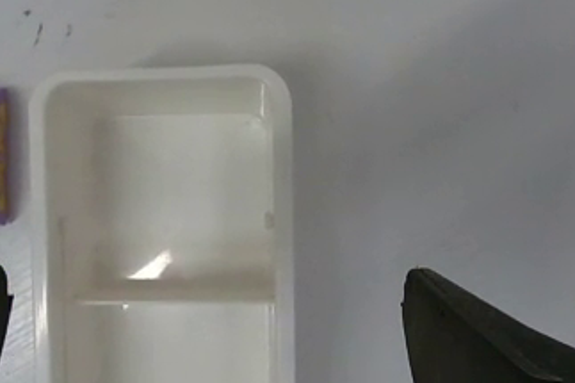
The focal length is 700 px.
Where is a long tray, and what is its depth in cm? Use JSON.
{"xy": [164, 362], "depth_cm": 32.0}
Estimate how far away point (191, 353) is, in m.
0.319
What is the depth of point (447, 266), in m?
0.314
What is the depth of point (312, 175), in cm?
31.7
